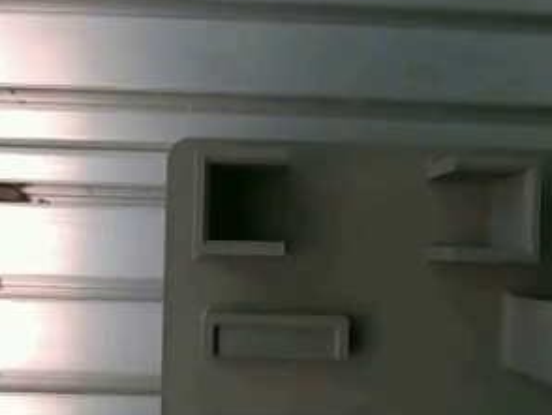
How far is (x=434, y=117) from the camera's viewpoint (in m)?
0.319

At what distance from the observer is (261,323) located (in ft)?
0.959

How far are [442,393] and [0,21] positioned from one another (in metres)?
0.241

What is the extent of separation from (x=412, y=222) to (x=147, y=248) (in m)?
0.111

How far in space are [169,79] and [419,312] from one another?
0.142 meters

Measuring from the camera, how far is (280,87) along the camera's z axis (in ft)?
1.036

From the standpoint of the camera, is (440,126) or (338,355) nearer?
(338,355)

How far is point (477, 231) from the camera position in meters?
0.310

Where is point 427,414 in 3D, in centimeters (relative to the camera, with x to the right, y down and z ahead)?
(6.3, 8.6, 30.7)

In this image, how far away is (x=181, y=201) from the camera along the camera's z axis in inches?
11.99

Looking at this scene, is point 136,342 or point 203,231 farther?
point 136,342

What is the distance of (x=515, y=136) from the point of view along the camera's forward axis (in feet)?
1.051

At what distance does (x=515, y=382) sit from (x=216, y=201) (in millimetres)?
146

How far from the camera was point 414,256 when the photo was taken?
12.15 inches

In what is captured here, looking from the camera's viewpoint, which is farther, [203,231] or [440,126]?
[440,126]

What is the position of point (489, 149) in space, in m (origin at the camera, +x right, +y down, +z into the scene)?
(0.090, -0.024, 0.316)

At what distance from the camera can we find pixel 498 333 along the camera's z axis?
0.309m

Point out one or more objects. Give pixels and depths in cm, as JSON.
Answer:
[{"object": "grey tray", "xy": [417, 346], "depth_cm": 30.7}]
